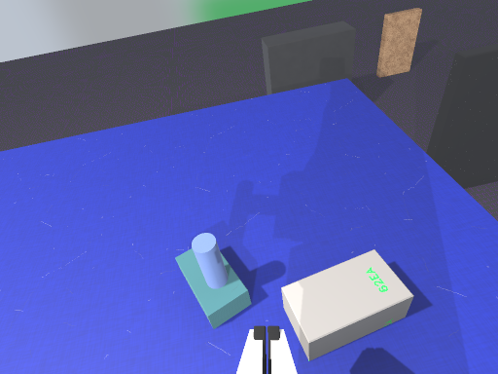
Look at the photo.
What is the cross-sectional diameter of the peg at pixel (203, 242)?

about 19 millimetres

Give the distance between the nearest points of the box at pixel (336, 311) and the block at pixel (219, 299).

about 28 millimetres

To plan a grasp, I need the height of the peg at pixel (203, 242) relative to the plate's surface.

about 49 millimetres

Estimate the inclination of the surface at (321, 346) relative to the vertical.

about 0 deg

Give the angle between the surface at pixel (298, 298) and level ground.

about 0 deg

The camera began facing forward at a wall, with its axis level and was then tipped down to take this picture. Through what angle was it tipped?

about 42 deg

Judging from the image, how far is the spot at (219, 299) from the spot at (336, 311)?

about 90 millimetres

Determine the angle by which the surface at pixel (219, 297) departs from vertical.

about 90 deg

